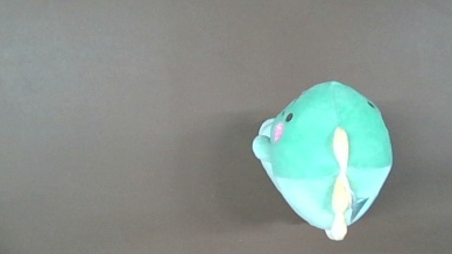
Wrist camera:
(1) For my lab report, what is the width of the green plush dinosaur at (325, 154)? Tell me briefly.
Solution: It measures about 10.5cm.
